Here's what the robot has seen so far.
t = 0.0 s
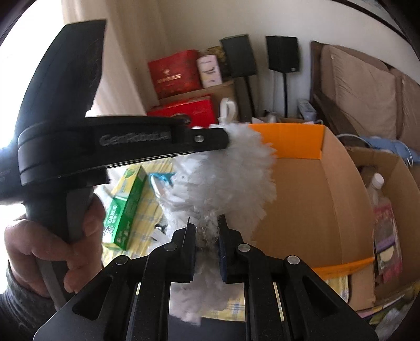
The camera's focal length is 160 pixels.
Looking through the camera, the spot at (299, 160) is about 35 cm away.
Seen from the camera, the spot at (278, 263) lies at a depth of 7 cm.
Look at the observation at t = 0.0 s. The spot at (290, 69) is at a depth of 66 cm.
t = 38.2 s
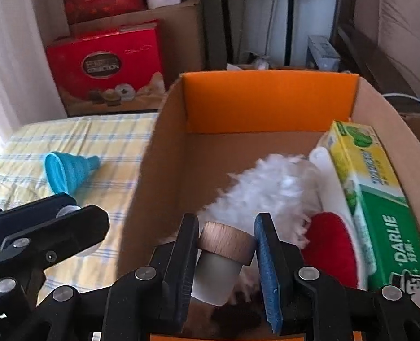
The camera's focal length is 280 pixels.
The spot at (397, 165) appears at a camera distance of 25 cm.
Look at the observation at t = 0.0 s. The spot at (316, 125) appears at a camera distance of 28 cm.
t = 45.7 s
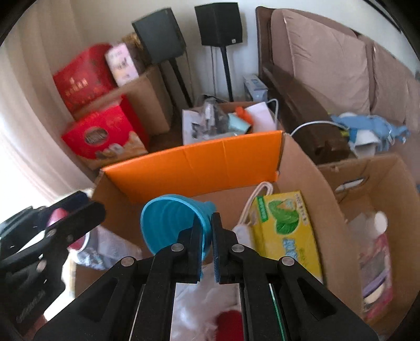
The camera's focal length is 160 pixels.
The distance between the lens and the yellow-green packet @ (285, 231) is 14 cm.
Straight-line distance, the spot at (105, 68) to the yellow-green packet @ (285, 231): 68 cm.
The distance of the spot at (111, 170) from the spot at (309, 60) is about 75 cm.
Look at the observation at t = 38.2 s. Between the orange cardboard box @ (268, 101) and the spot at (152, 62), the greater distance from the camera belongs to the spot at (152, 62).
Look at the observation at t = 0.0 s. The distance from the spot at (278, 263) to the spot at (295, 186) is 28 cm.
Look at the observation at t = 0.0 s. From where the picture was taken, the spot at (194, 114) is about 69 cm away.
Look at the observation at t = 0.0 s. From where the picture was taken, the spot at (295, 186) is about 30 cm away.
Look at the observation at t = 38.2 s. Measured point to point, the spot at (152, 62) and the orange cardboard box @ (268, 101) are 42 cm apart.
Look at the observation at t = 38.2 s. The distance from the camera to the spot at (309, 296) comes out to 7 cm.
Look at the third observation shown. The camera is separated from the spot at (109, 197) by 20 cm.
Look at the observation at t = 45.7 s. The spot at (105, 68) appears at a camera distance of 41 cm.
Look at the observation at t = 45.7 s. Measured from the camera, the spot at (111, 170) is 19 cm away.
